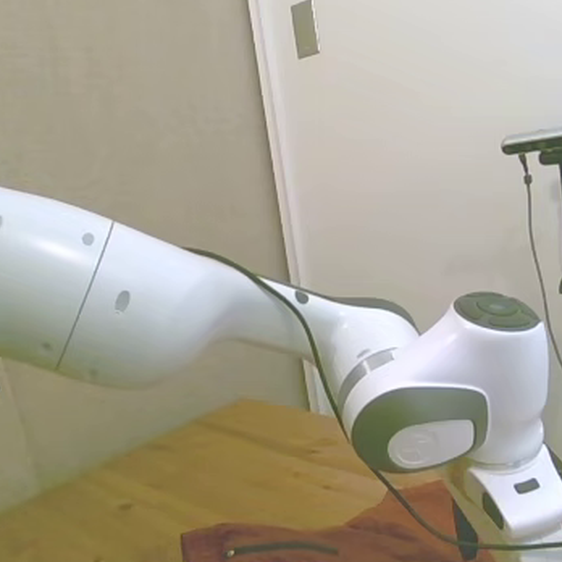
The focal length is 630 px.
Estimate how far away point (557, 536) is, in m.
0.522
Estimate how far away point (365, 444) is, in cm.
48.6
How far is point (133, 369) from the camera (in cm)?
39.9
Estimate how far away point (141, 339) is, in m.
0.390
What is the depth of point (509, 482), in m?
0.530
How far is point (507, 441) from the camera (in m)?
0.522
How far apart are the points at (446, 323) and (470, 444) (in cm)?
9.6
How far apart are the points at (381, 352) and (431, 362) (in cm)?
4.7
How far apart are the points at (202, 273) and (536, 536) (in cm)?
34.2
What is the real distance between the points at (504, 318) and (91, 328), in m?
0.292
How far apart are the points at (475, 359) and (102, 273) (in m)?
0.272
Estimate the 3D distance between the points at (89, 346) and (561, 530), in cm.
39.6
